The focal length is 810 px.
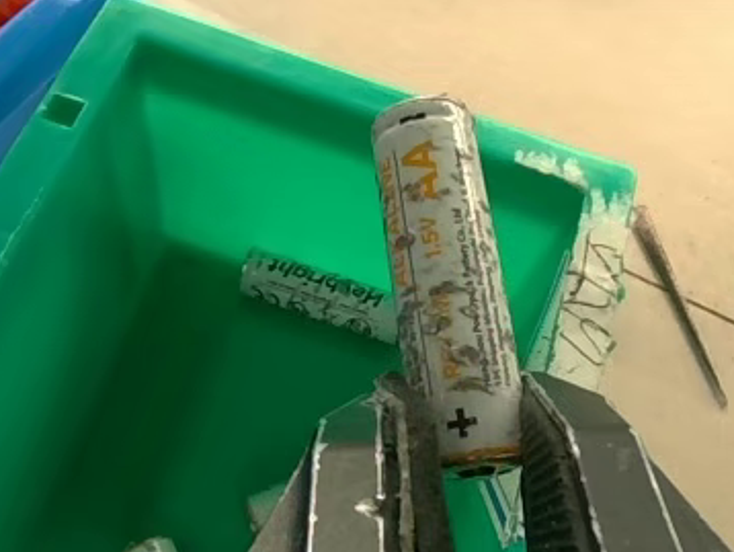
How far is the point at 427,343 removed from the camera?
9.9 cm

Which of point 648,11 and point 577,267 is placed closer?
point 577,267

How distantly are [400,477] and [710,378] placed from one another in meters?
0.192

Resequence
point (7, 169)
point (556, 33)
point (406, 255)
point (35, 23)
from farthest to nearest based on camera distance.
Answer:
point (556, 33)
point (35, 23)
point (7, 169)
point (406, 255)

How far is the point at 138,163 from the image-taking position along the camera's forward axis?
0.186 meters

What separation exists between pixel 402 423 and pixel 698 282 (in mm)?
197

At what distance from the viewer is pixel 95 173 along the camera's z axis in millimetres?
167

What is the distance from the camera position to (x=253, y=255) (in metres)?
0.212

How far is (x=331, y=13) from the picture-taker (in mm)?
280

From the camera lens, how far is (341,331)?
0.216 m

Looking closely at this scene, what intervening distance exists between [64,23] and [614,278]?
0.451ft

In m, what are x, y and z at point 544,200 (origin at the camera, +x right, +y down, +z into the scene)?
(0.038, -0.016, 0.175)

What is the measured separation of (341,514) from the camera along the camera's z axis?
66 mm

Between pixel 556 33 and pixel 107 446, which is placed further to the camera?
pixel 556 33

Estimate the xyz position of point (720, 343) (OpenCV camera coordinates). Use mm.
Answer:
(107, 21, 242)

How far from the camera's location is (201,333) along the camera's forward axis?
212 millimetres

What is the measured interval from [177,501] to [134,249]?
6.2 cm

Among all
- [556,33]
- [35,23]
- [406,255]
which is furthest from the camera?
[556,33]

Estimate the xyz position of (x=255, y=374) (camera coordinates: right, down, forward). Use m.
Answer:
(-0.028, 0.026, 0.208)

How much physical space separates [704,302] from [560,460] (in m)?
0.195

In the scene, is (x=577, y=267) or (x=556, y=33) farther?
(x=556, y=33)

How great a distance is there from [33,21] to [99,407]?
0.092 m

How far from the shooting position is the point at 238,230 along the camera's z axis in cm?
21.0
